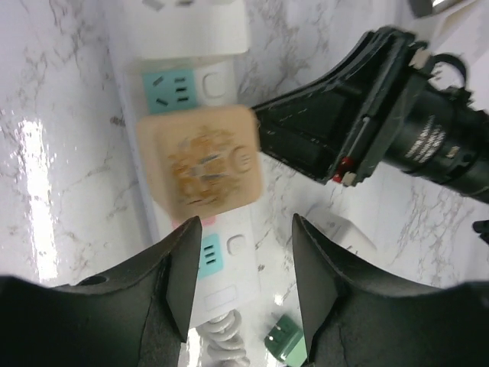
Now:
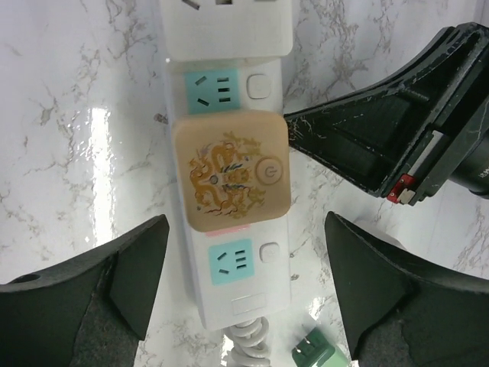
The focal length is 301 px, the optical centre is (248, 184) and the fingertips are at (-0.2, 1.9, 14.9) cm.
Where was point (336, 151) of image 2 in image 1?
[285, 144]
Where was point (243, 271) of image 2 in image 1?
[213, 266]
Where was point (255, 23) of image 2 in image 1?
[212, 24]
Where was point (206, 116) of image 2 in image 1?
[172, 114]
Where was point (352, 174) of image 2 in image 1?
[301, 165]
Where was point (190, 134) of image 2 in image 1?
[169, 129]
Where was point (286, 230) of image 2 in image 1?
[250, 222]
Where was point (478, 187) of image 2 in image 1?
[408, 167]
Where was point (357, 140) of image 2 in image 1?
[302, 133]
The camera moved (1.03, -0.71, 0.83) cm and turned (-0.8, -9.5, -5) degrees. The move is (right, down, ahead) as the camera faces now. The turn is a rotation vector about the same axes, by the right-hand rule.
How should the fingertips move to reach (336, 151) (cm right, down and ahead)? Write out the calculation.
In image 1: (285, 144)
Lens distortion: small
With the camera's turn undone = (285, 144) rotated by (0.8, 9.5, 5) degrees = (341, 144)
Shift in y = 144 - 151 = -7 px, too small to triangulate
Estimated depth ~ 19.3 cm
Right of the camera = (x - centre x) * depth / focal length = (336 - 248) * 19.3 / 301 = 5.6 cm
Down from the camera = (y - centre y) * depth / focal length = (151 - 184) * 19.3 / 301 = -2.1 cm
From the fingertips = (right, down, depth) - fingertips = (5.6, -2.1, 19.3) - (-0.2, 1.9, 14.9) = (5.8, -4.0, 4.4) cm
Is that point where the fingertips would close? no
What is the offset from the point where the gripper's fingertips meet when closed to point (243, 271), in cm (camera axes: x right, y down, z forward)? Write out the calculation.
In image 1: (213, 266)
Lens distortion: small
With the camera's turn undone = (213, 266) rotated by (0.8, 9.5, 5) degrees = (256, 260)
Shift in x = 256 - 243 = 13 px
Pixels from centre = 256 - 248 = 8 px
Depth = (focal length * move right - pixels from centre * move ahead) / shift = (301 * 1.03 - 8 * 0.83) / 13 = (310.03 - 6.64) / 13 = 303.39 / 13 = 23.3 cm
Right of the camera = (x - centre x) * depth / focal length = (243 - 248) * 23.3 / 301 = -0.4 cm
Down from the camera = (y - centre y) * depth / focal length = (271 - 184) * 23.3 / 301 = 6.7 cm
From the fingertips = (right, down, depth) - fingertips = (-0.4, 6.7, 23.3) - (-0.2, 1.9, 14.9) = (-0.2, 4.8, 8.4) cm
Is that point where the fingertips would close? no
